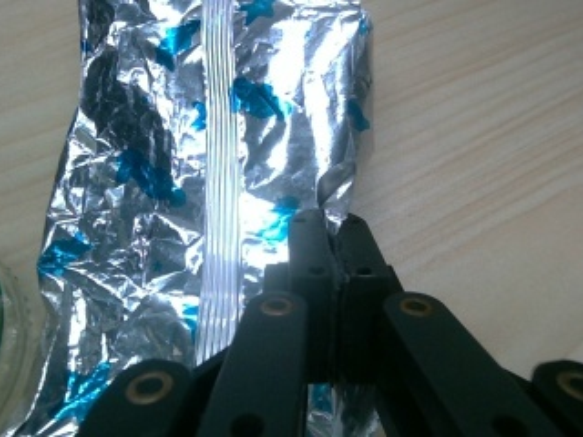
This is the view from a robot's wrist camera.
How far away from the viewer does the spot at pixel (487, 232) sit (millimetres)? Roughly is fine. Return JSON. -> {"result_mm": 122}
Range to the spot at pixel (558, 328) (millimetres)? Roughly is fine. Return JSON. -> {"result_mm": 111}
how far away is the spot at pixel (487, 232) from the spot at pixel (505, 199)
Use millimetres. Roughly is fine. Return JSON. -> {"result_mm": 15}
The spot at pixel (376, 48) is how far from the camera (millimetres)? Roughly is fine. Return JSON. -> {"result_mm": 153}
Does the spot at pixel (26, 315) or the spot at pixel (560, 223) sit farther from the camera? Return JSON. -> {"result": "spot at pixel (560, 223)"}
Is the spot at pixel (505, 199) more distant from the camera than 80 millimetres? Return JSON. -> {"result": true}
